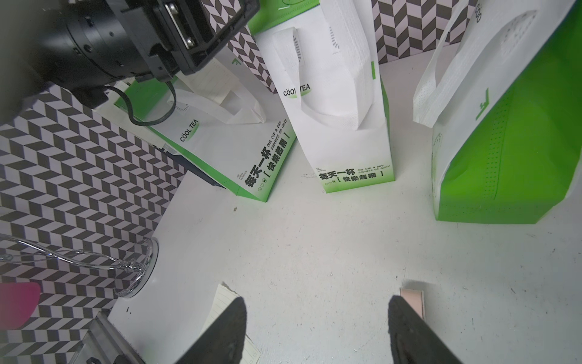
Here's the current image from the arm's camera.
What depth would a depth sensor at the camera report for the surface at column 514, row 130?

13.4 cm

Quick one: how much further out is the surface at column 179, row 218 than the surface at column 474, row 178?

40.7 cm

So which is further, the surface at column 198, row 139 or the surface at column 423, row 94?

the surface at column 198, row 139

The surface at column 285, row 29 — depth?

18.7 cm

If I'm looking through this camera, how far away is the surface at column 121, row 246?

60.1 cm

